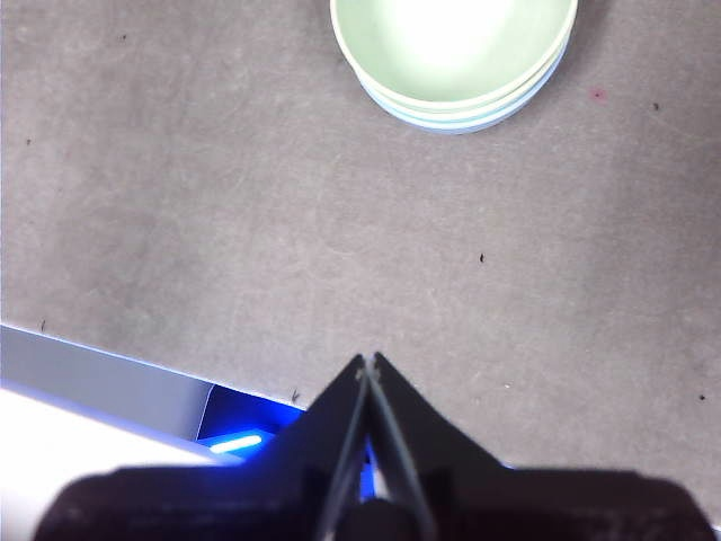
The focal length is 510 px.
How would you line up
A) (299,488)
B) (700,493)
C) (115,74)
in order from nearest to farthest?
(299,488) < (700,493) < (115,74)

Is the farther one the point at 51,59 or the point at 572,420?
the point at 51,59

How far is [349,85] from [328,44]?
0.038 m

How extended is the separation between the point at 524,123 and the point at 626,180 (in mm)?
77

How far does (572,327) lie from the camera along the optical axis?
0.330 meters

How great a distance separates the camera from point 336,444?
0.282ft

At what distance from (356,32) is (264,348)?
8.88 inches

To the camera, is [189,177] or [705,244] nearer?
[705,244]

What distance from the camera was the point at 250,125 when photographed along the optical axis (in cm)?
39.4

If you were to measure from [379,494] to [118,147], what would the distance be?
402 mm

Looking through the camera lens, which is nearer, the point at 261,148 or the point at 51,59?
the point at 261,148

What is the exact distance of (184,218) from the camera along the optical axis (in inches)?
15.65

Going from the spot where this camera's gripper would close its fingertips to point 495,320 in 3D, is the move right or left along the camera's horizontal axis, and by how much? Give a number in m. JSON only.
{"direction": "right", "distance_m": 0.084}

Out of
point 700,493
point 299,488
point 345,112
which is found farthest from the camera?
point 345,112

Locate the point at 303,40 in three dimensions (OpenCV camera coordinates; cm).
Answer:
(-5.1, -17.6, 39.2)

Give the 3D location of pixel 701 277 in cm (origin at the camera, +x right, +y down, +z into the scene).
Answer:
(20.6, 0.6, 31.8)

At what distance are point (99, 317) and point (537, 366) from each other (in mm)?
331

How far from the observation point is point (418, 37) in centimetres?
37.0

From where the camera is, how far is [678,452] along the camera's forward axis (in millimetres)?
310

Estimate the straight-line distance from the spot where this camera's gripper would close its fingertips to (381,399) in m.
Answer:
0.030

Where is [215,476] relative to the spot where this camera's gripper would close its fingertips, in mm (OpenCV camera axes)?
(-17, -3, -77)

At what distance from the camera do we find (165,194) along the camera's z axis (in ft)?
1.322

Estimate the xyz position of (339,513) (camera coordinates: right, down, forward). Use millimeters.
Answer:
(-5, 41, 86)

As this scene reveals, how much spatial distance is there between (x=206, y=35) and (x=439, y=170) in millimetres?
221

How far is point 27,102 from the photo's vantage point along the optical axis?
44.1 cm

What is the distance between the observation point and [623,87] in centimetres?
33.9

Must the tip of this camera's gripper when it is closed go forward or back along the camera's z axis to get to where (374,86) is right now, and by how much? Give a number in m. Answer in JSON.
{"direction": "forward", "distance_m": 0.166}
